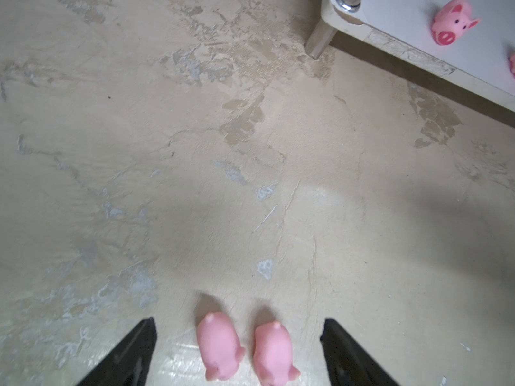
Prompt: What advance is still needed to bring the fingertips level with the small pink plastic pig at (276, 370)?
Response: The small pink plastic pig at (276, 370): 1 in.

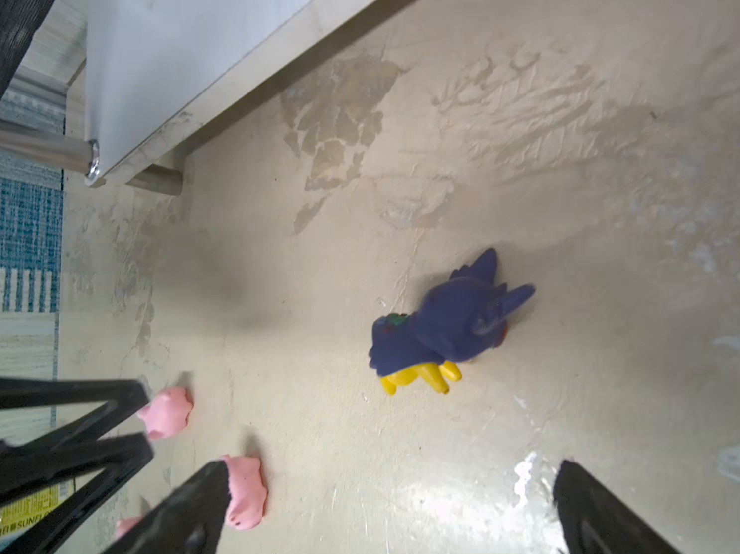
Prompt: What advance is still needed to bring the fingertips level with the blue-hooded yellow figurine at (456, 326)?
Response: The blue-hooded yellow figurine at (456, 326): 2 in.

